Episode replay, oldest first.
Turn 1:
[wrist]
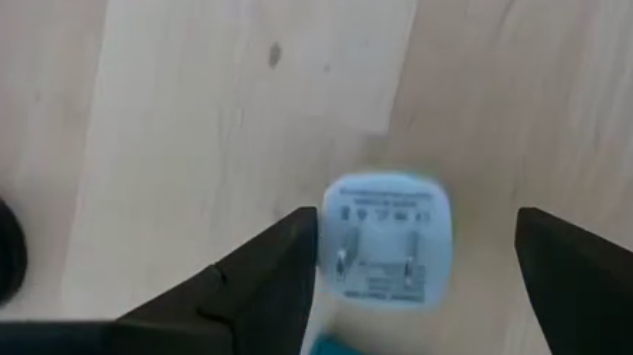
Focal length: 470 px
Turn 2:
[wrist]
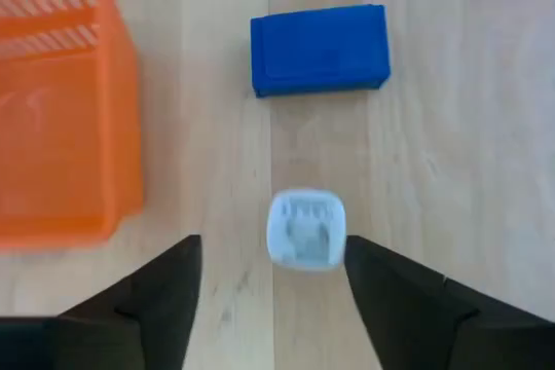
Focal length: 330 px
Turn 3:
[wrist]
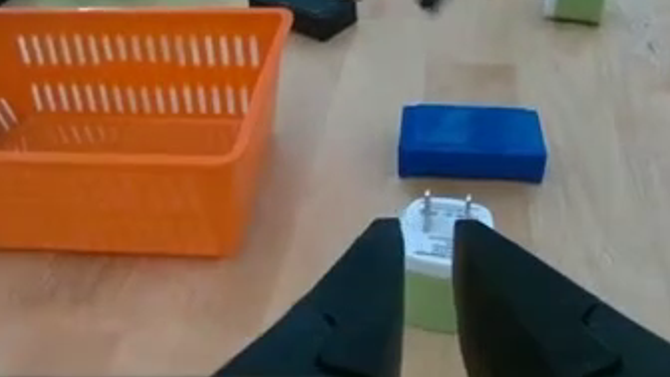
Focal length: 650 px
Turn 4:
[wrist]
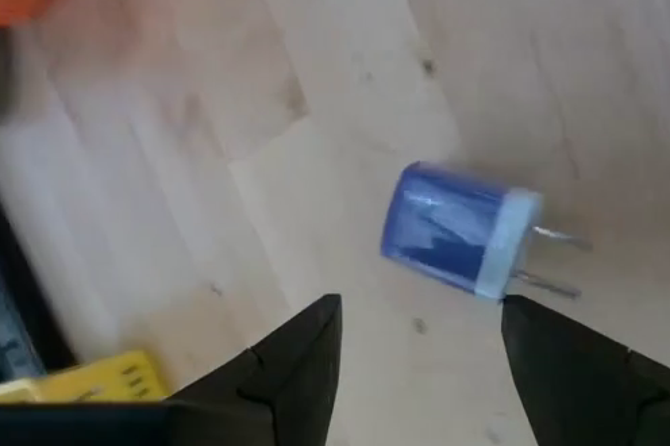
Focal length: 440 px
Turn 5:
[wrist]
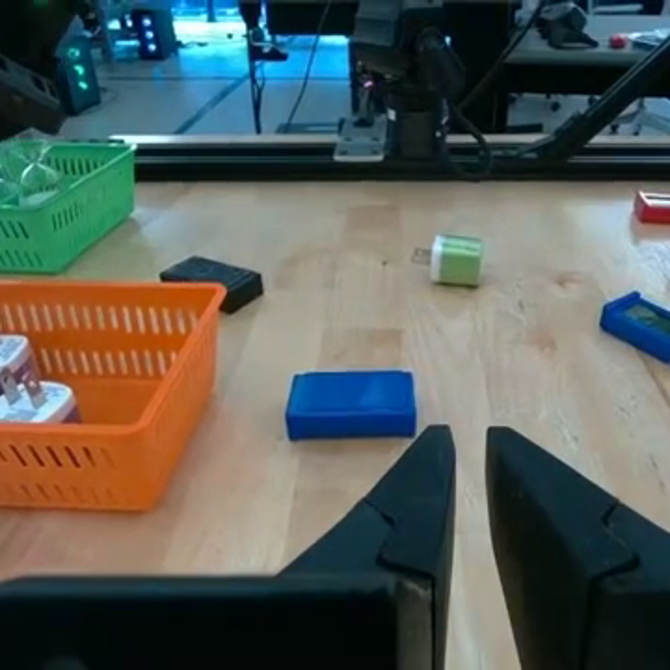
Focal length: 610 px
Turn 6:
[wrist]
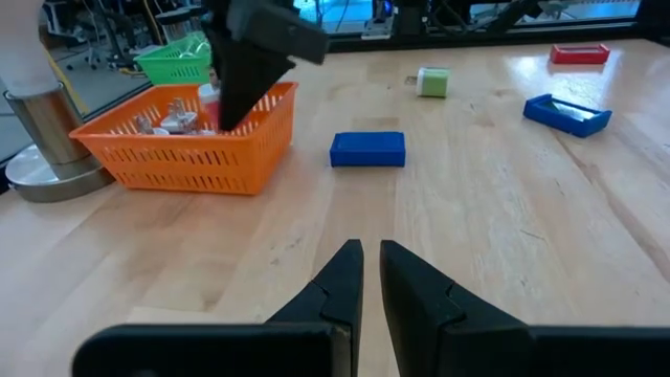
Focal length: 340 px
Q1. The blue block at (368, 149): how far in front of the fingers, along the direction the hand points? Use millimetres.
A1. Close to 176 mm.

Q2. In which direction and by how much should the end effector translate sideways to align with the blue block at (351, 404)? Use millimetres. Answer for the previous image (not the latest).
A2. Maybe 39 mm to the left.

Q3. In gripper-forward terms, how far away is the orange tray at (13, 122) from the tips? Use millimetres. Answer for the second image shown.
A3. Roughly 85 mm ahead of the tips.

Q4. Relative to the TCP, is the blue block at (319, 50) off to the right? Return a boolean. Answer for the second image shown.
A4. True

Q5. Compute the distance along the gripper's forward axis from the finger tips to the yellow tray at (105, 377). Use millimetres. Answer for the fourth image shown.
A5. Roughly 86 mm.

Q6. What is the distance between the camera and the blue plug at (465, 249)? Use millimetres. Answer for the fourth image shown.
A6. The camera is 102 mm from the blue plug at (465, 249).

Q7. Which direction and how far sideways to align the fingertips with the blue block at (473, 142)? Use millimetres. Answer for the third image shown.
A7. Roughly 36 mm to the right for the blue block at (473, 142).

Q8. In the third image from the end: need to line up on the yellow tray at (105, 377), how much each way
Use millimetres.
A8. That's 151 mm to the left and 89 mm down.

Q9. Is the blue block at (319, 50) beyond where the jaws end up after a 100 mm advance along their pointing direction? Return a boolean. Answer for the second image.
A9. False

